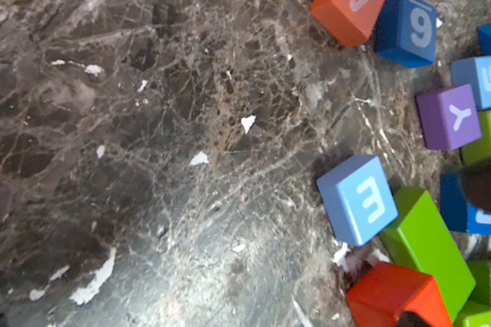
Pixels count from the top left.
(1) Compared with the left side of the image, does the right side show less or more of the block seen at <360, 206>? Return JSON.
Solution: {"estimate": "more"}
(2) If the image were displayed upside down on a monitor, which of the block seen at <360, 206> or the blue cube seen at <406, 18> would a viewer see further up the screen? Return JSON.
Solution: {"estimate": "the block"}
